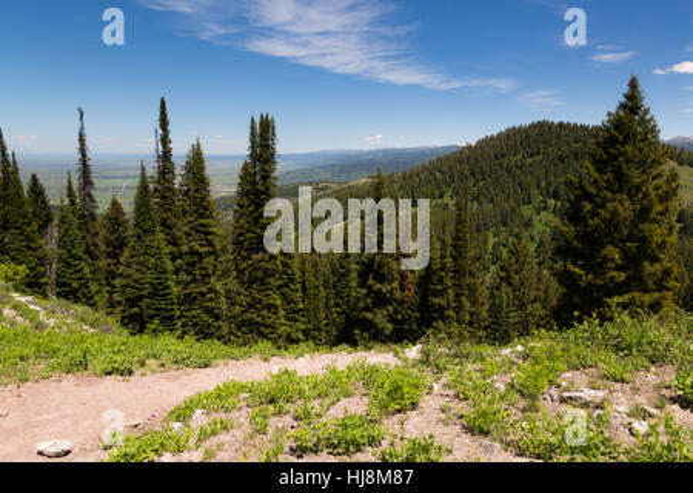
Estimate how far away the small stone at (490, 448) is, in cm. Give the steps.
Edges: (479, 449), (500, 449)
Real size ≈ 35.6 cm
Size in the image = 500 - 479 = 21 px
Focal length ≈ 350 px
Depth = focal length * real size / size in the image = 350 * 35.6 / 21 = 593.3 cm
